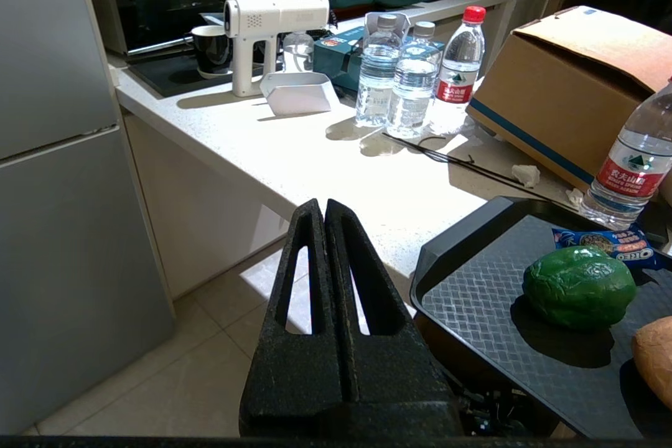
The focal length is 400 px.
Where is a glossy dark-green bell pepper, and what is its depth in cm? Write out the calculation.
Location: (578, 295)
Edges: (556, 325), (600, 248)
Span in the image = √((600 - 556)² + (325 - 248)²) = 89 px
Actual span ≈ 9.5 cm
Depth = focal length × actual span / span in the image = 400 × 9.5 / 89 = 42.7 cm
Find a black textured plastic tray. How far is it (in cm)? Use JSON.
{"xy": [486, 292], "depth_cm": 45.3}
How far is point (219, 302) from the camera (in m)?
1.474
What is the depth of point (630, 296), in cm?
40.0
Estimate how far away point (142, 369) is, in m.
1.285
